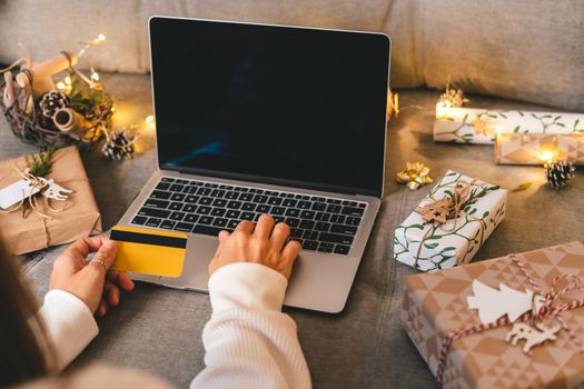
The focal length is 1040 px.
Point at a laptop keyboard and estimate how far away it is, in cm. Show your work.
Pixel: (249, 206)
Edges: (145, 201), (358, 223)
Span in pixels = √((358 − 145)² + (223 − 201)²) = 214 px
Actual span ≈ 25.2 cm
Distance from the camera = focal length × actual span ÷ span in pixels = 1040 × 25.2 ÷ 214 = 122.5 cm
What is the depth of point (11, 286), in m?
0.765
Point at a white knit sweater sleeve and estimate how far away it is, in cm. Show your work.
Pixel: (67, 325)
Edges: (59, 289), (72, 359)
Span in pixels = √((72 − 59)² + (359 − 289)²) = 71 px
Actual span ≈ 7.3 cm
Distance from the camera = focal length × actual span ÷ span in pixels = 1040 × 7.3 ÷ 71 = 106.9 cm
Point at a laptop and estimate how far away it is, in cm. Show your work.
Pixel: (267, 146)
Edges: (223, 21), (332, 312)
Span in pixels = √((332 − 223)² + (312 − 21)²) = 311 px
Actual span ≈ 36.7 cm
Distance from the camera = focal length × actual span ÷ span in pixels = 1040 × 36.7 ÷ 311 = 122.7 cm
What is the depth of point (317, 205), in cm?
121.5
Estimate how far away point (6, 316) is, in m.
0.766
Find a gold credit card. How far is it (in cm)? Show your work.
Pixel: (149, 250)
Edges: (109, 237), (184, 257)
Span in pixels = √((184 − 109)² + (257 − 237)²) = 78 px
Actual span ≈ 8.5 cm
Distance from the camera = focal length × actual span ÷ span in pixels = 1040 × 8.5 ÷ 78 = 113.3 cm
